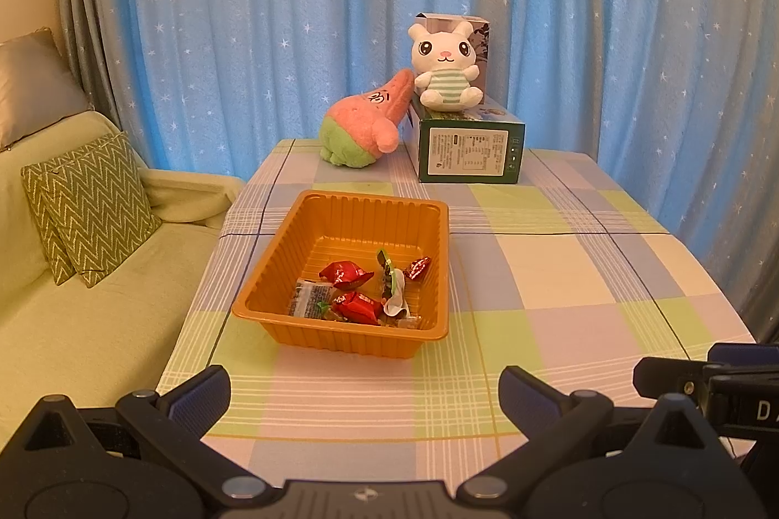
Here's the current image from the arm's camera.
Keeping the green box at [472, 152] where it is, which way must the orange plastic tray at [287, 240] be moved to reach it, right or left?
right
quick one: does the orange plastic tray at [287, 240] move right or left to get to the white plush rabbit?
right
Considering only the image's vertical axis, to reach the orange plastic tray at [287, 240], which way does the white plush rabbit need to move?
down
